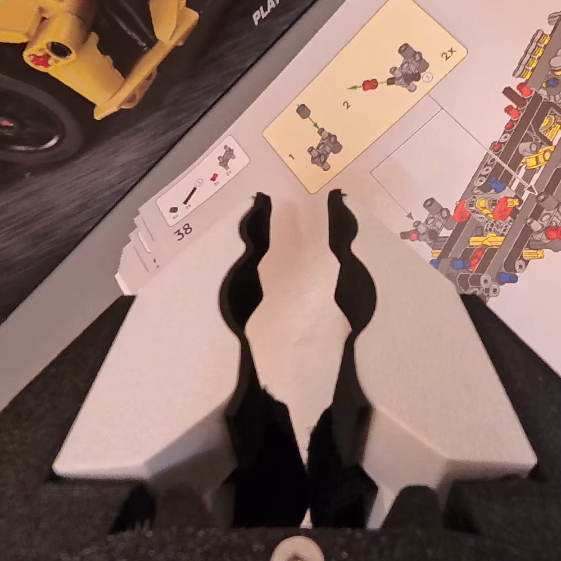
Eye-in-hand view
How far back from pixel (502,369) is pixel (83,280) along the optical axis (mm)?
About 168 mm
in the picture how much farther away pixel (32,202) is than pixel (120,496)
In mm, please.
About 156 mm
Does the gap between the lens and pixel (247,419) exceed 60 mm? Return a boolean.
True
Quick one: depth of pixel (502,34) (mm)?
About 179 mm
